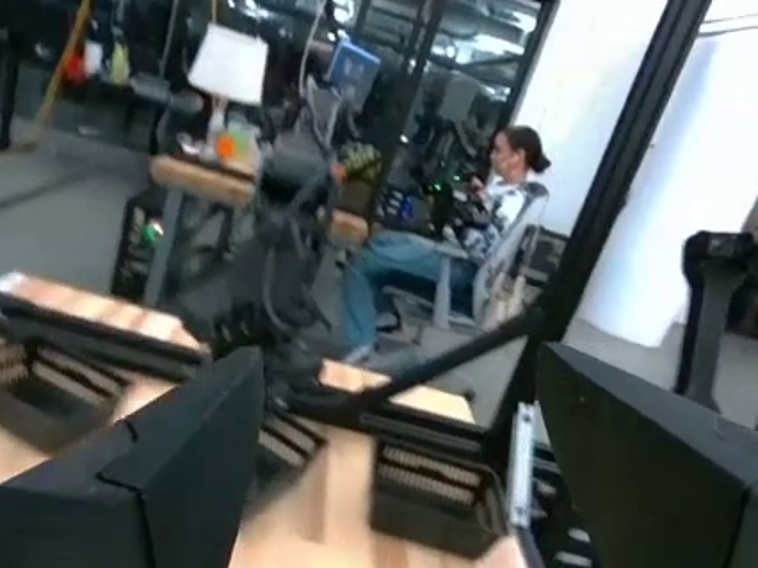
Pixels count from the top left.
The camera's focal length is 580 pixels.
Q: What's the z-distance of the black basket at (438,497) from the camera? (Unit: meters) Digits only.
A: 0.678
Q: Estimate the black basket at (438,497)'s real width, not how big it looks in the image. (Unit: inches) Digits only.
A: 6.0
